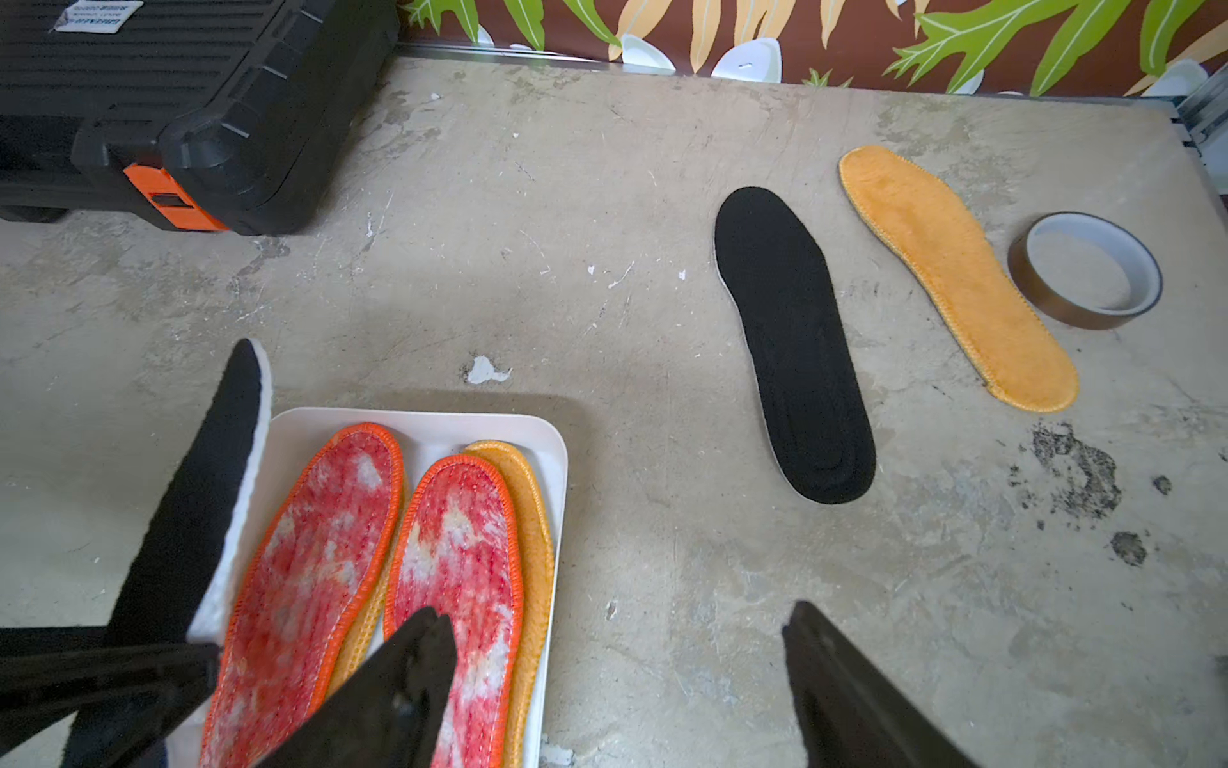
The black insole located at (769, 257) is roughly seven centimetres across.
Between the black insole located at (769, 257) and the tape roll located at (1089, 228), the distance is twenty-four centimetres.
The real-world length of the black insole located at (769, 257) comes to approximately twenty-four centimetres.
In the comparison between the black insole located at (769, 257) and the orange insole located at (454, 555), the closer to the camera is the orange insole.
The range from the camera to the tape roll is thirty-two centimetres.
